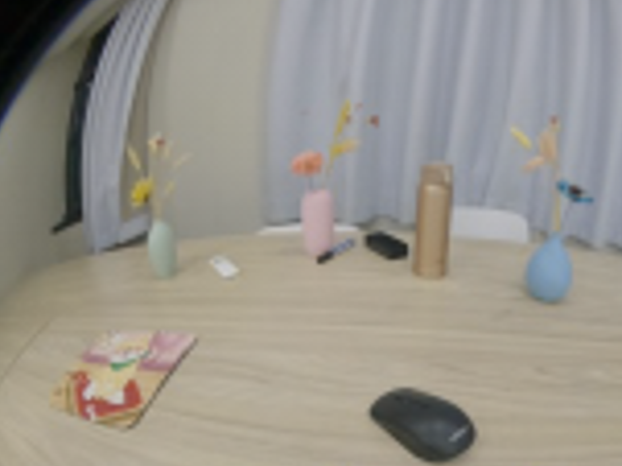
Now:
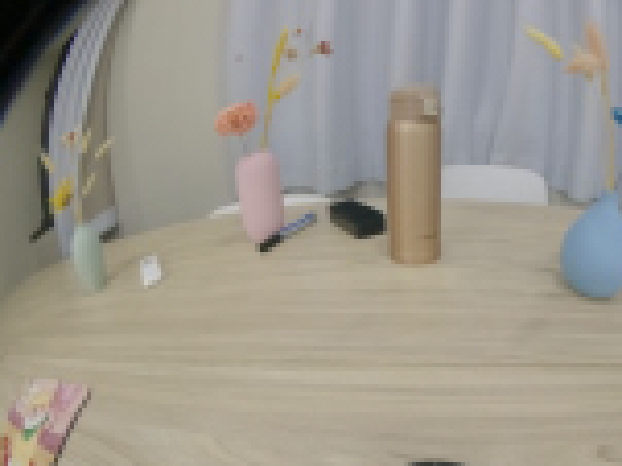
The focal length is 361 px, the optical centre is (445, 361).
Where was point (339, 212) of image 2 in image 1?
[375, 241]
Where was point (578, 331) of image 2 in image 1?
[532, 318]
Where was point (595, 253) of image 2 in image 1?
[544, 272]
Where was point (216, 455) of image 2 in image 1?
[323, 362]
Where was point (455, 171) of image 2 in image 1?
[454, 212]
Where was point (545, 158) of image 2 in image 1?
[529, 203]
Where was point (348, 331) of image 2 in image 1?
[394, 311]
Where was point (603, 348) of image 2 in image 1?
[546, 327]
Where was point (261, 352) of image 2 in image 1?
[341, 318]
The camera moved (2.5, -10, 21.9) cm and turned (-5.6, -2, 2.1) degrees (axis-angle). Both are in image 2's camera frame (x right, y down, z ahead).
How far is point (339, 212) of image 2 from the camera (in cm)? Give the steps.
Match in image 1: (375, 241)
Lens distortion: too large to triangulate
Estimated depth ≈ 52.8 cm
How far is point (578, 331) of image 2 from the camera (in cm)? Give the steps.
Match in image 1: (532, 318)
Lens distortion: too large to triangulate
Estimated depth ≈ 34.1 cm
